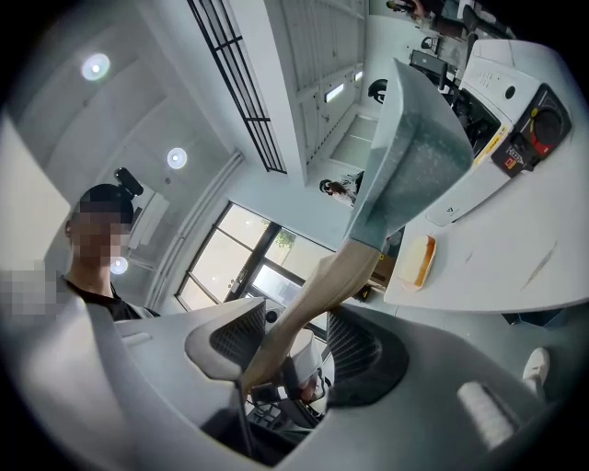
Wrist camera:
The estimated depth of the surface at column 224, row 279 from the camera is 3298 mm.
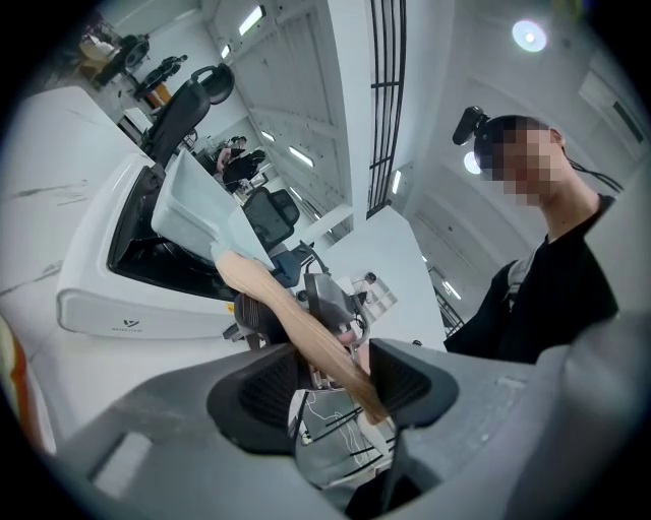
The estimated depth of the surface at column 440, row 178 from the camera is 3625 mm.
